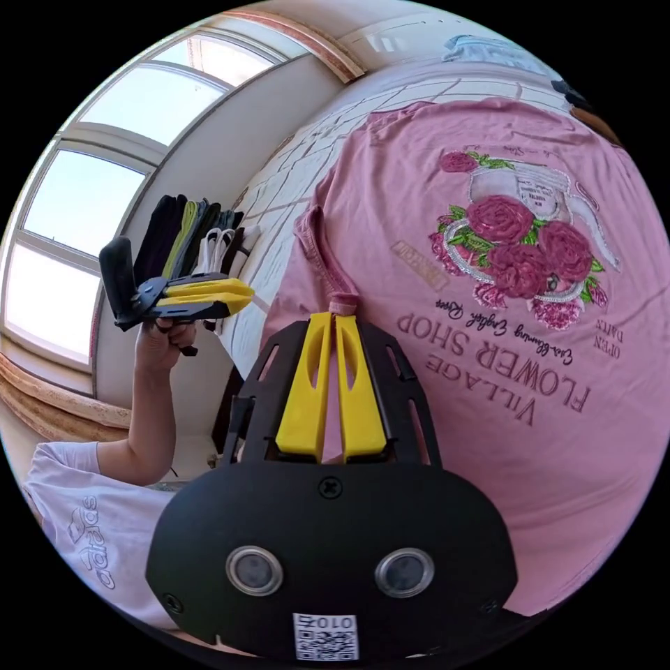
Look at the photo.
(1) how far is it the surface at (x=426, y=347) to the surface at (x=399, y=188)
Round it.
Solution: 7in
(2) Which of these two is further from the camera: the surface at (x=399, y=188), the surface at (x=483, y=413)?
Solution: The surface at (x=399, y=188)
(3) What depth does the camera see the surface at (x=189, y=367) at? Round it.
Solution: 44in
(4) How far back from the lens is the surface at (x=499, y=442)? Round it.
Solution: 3in
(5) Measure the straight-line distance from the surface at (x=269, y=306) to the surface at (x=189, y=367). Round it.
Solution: 49in
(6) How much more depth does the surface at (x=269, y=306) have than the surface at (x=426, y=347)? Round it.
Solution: 6in
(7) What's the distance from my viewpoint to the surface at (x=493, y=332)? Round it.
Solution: 4in
